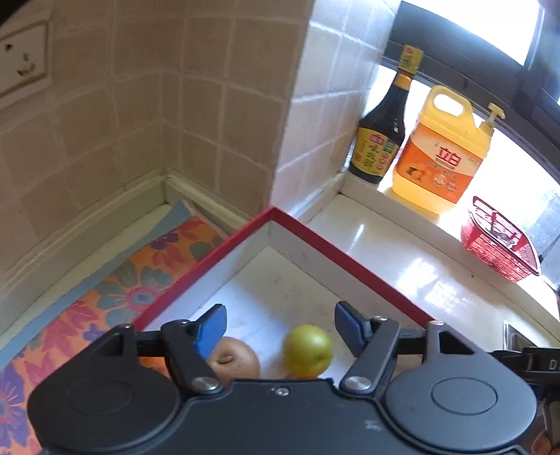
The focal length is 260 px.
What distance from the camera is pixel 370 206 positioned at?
484 mm

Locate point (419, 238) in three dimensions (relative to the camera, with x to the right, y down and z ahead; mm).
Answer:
(266, -13, 460)

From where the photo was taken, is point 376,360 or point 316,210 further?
point 316,210

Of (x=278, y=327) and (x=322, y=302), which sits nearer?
(x=278, y=327)

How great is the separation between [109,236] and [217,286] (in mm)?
194

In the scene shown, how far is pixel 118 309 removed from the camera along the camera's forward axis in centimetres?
24.2

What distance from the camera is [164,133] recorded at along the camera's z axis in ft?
1.060

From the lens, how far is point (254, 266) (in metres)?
0.294

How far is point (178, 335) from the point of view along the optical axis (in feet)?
0.284

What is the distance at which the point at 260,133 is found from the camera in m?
0.244

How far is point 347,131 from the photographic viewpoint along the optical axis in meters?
0.387

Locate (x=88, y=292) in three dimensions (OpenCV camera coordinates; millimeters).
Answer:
(-232, 57, 246)

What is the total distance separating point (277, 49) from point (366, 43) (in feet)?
0.553

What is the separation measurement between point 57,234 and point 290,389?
343mm

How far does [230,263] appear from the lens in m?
0.261

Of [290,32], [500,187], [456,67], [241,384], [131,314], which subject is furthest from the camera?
[500,187]

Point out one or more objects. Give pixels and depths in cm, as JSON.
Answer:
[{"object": "green fruit", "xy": [307, 351], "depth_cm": 18.4}]

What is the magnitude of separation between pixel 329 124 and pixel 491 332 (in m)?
0.437
